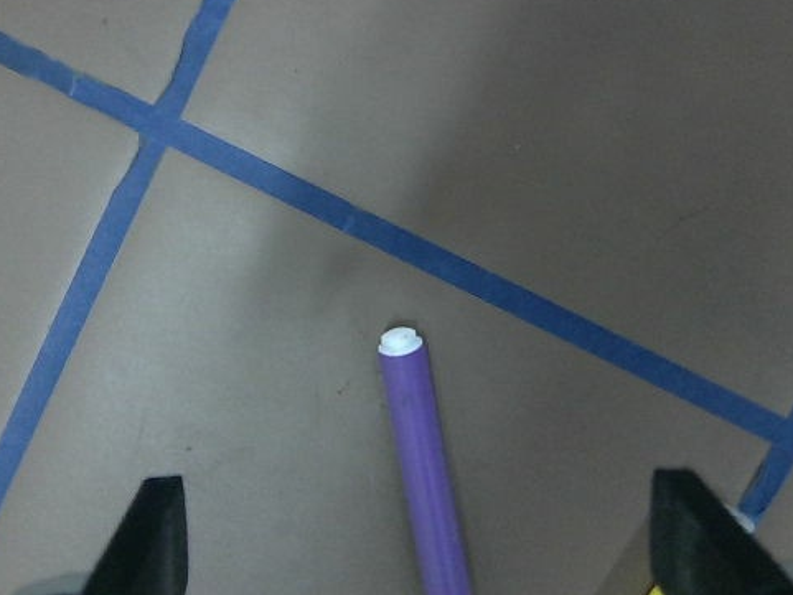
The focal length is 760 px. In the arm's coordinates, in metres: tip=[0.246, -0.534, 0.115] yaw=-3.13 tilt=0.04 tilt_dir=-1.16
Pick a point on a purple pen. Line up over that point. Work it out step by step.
Purple pen: pixel (403, 351)
Spot straight below the gripper: (398, 369)
Error right in the image ≈ 0.002 m
Error up in the image ≈ 0.006 m
Image right, in the arm's axes = (cos(yaw), sin(yaw)) = (cos(-3.13), sin(-3.13)) = (-1.000, -0.012)
Image up, in the arm's axes = (-sin(yaw), cos(yaw)) = (0.012, -1.000)
Move = error right * image right + error up * image up = 0.002 * (-1.000, -0.012) + 0.006 * (0.012, -1.000) = (-0.002, -0.006) m
Goal = tip + move = (0.246, -0.534) + (-0.002, -0.006) = (0.244, -0.540) m
Distance to move = sqrt((-0.002)^2 + (-0.006)^2) = 0.006 m
Lined up before the move (within 0.02 m)? 0.006 < 0.02, so yes
